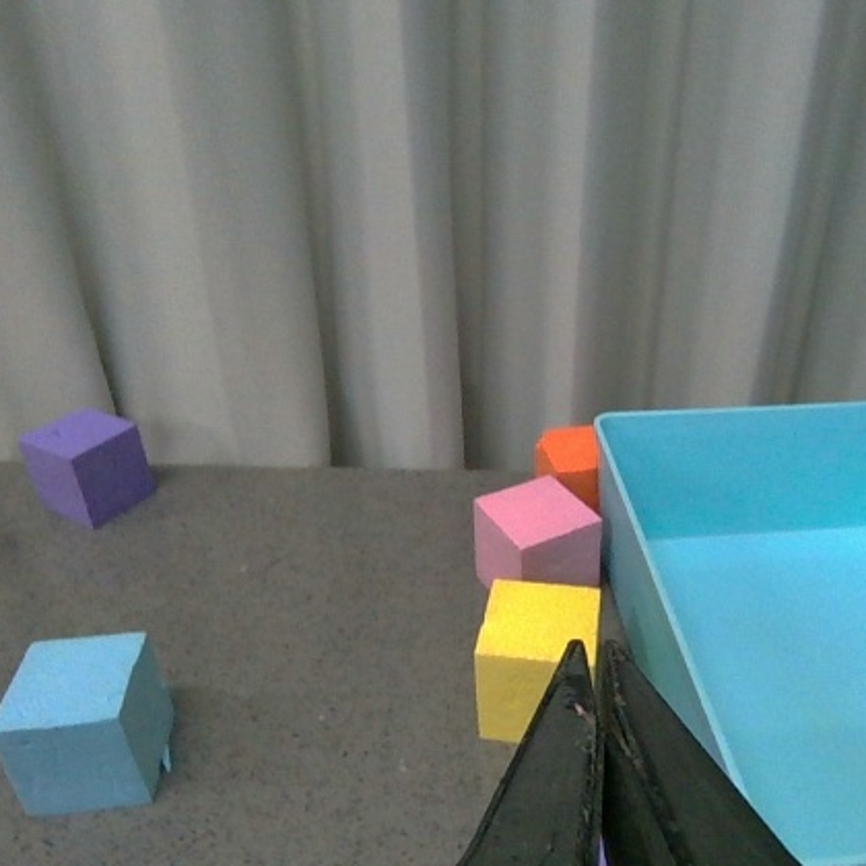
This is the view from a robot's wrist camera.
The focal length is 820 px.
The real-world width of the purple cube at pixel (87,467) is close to 8 cm.
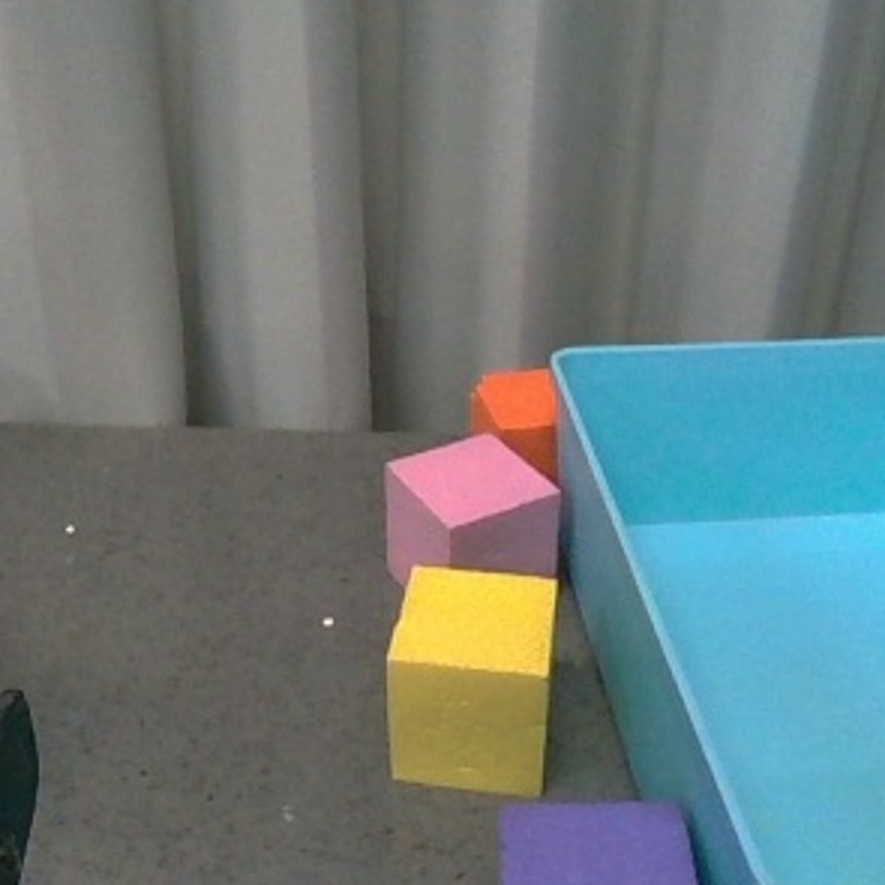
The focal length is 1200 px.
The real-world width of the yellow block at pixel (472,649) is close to 6 cm.
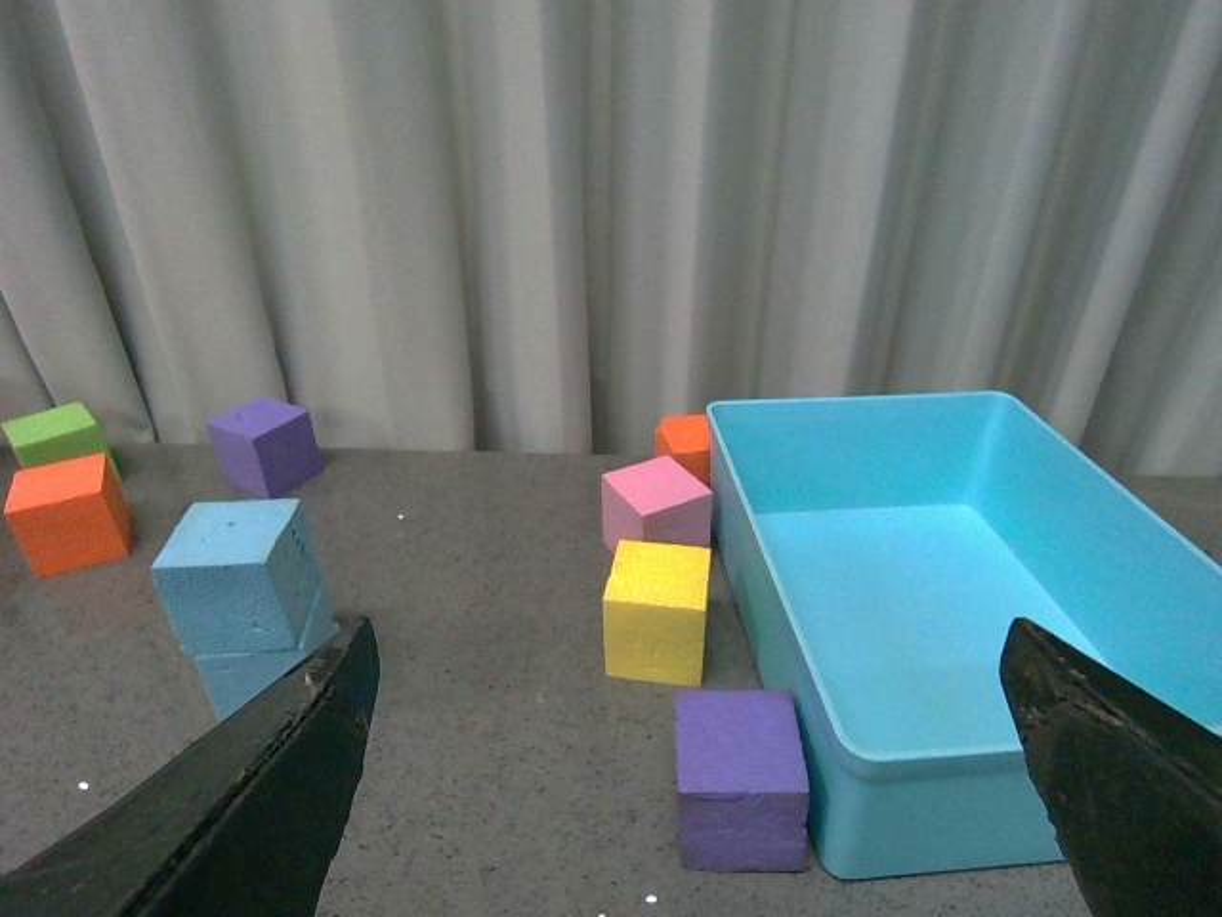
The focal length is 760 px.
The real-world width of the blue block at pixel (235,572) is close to 8 cm.
